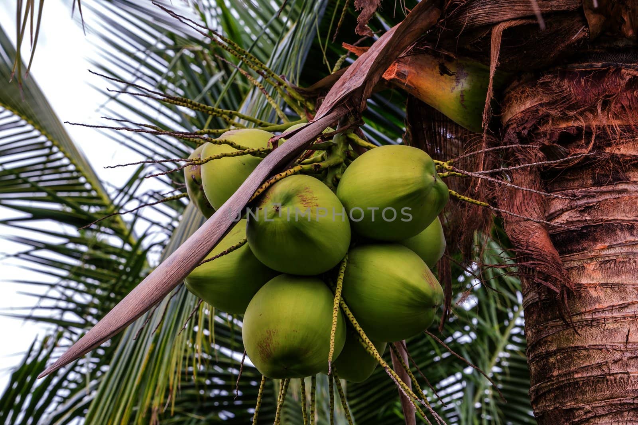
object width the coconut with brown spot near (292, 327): 19 centimetres
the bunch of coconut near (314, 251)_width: 48 centimetres
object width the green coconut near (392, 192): 18 centimetres
